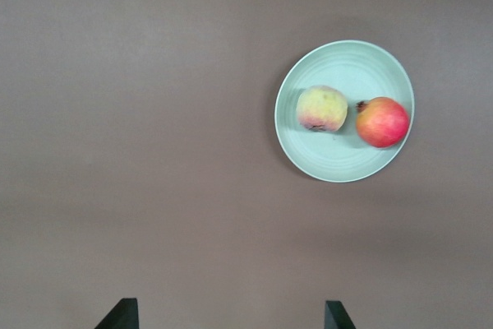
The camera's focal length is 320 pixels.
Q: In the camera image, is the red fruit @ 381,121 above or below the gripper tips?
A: In the camera image, the red fruit @ 381,121 is above the gripper tips.
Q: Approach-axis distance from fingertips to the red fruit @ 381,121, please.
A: Estimated 325 mm.
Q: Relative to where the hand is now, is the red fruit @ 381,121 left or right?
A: From what I can see, right.
